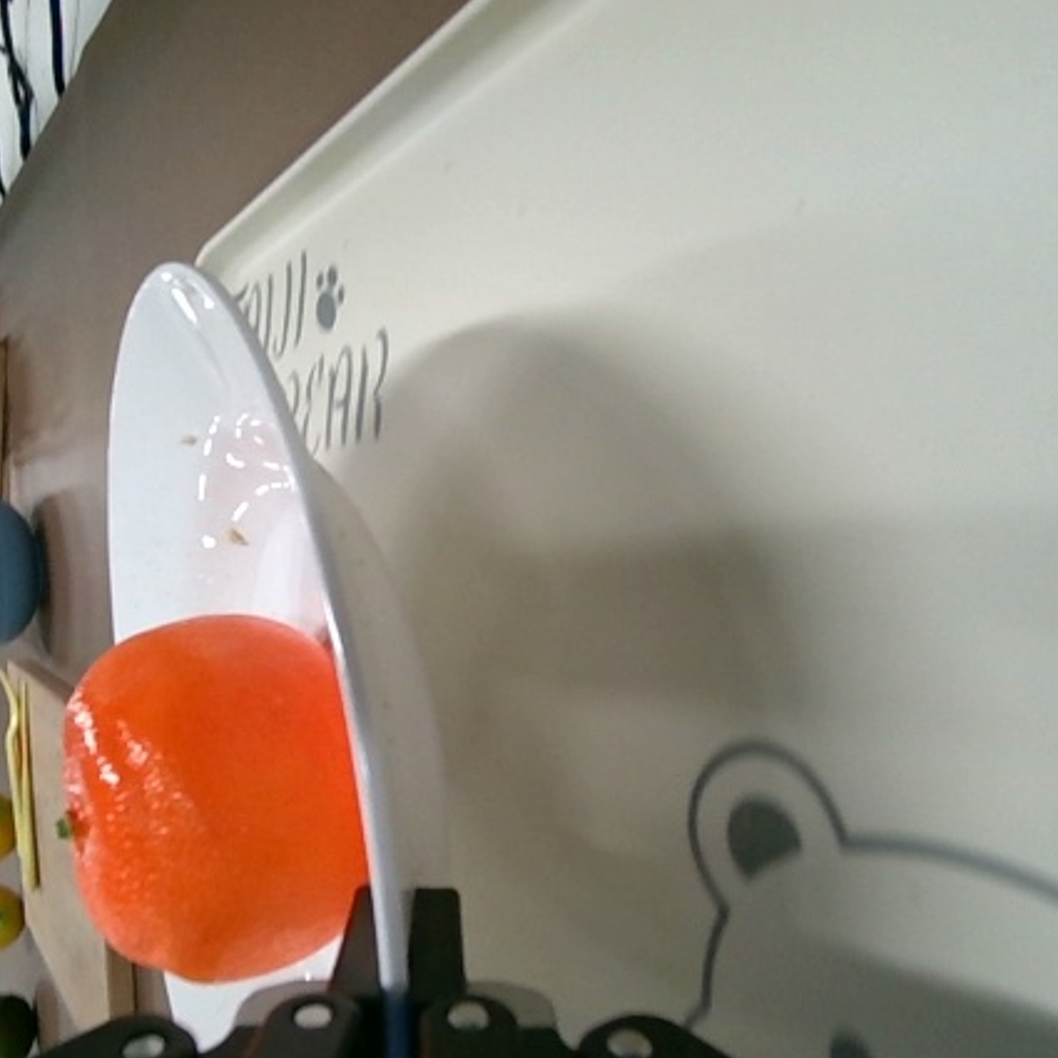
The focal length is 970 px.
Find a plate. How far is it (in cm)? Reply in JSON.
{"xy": [227, 519], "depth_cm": 24.8}
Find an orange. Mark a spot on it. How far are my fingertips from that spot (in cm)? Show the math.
Where the fingertips would meet: pixel (415, 947), depth: about 16.4 cm
Orange: pixel (210, 785), depth: about 16.9 cm
Forward = object depth - fingertip depth = 16.9 - 16.4 = 0.5 cm
Right of the fingertips: about -3.6 cm
Down from the fingertips: about -2.7 cm
Distance = sqrt(forward^2 + right^2 + down^2) = sqrt(0.5^2 + (-3.6)^2 + (-2.7)^2) = 4.5 cm
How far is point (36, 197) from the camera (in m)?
0.657
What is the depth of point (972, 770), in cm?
13.2
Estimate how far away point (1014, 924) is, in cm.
12.7
